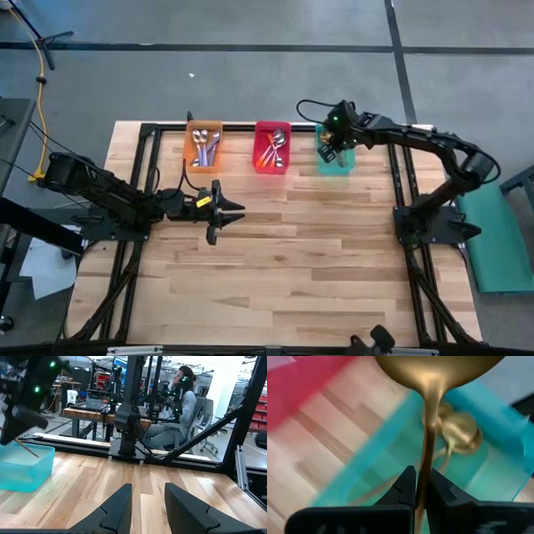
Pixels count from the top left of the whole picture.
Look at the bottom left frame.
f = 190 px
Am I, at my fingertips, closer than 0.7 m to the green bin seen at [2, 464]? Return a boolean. True
